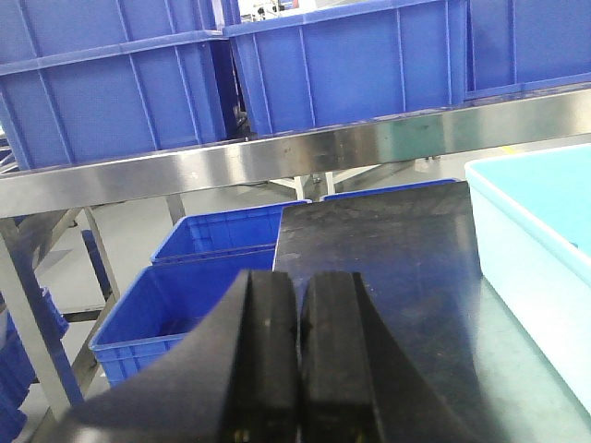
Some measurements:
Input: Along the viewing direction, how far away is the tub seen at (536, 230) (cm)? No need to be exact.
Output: 26 centimeters
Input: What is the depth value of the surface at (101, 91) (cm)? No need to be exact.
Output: 67 centimeters
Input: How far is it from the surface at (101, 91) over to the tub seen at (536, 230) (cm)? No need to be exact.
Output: 60 centimeters
